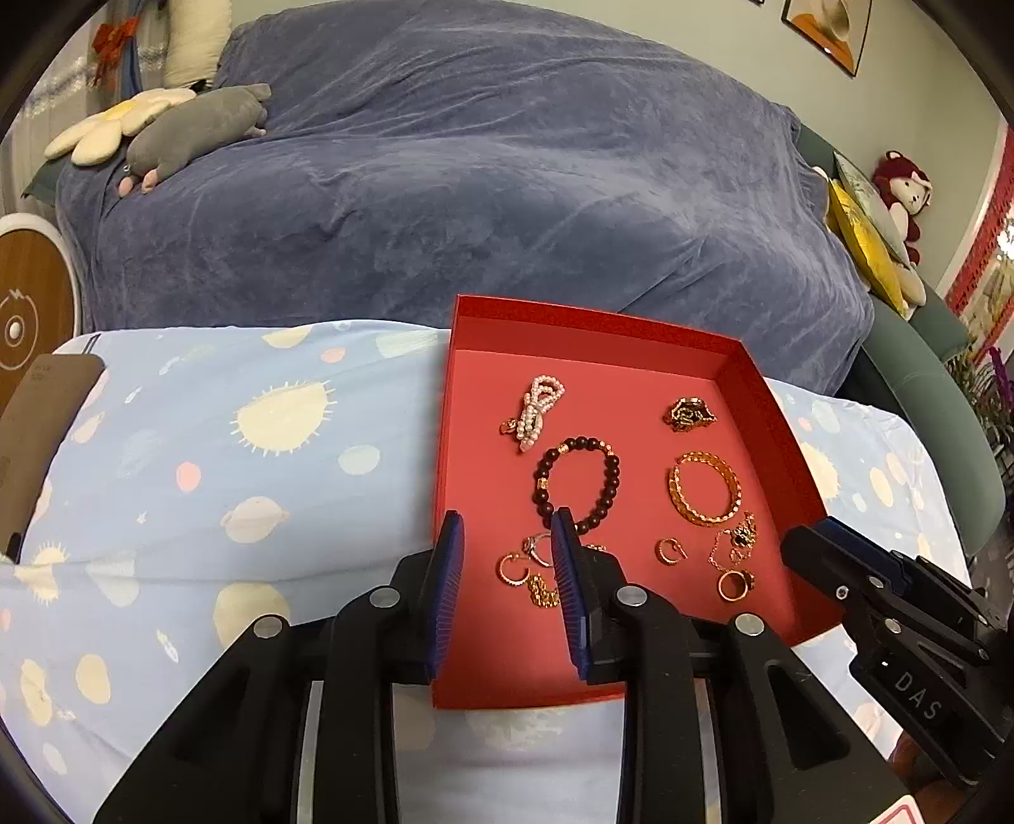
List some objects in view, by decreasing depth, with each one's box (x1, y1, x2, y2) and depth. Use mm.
red box: [433, 296, 841, 709], 298 mm
white pearl bracelet: [500, 375, 565, 453], 270 mm
gold bracelet: [669, 451, 742, 527], 228 mm
gold chain: [708, 512, 757, 572], 224 mm
dark bead bracelet: [532, 437, 620, 535], 218 mm
gold ring: [522, 531, 553, 569], 202 mm

